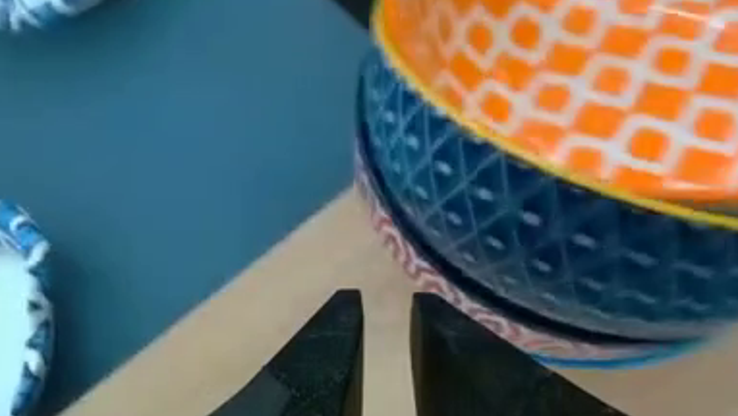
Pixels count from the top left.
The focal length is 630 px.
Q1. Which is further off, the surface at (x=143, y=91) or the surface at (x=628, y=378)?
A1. The surface at (x=143, y=91), it's more distant.

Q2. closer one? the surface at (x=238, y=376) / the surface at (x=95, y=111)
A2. The surface at (x=238, y=376) is closer to the camera.

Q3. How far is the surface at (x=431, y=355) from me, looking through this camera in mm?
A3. It's 87 mm away.

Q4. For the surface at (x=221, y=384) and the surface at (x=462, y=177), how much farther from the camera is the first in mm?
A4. by 145 mm

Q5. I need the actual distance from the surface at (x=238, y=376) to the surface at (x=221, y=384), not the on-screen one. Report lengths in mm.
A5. Around 9 mm.

